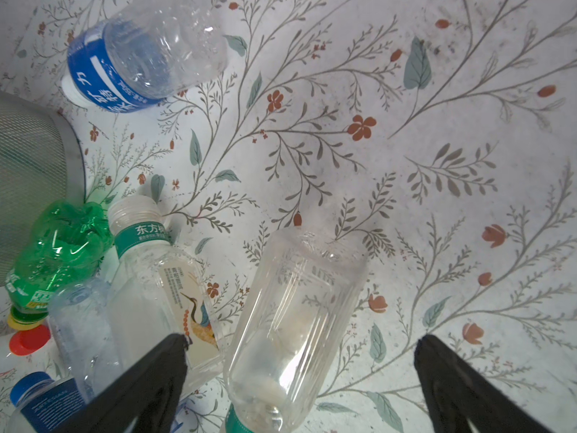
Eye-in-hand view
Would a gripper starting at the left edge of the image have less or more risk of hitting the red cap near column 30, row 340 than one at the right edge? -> More
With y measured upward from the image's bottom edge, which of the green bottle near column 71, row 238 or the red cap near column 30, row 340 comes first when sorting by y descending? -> The green bottle
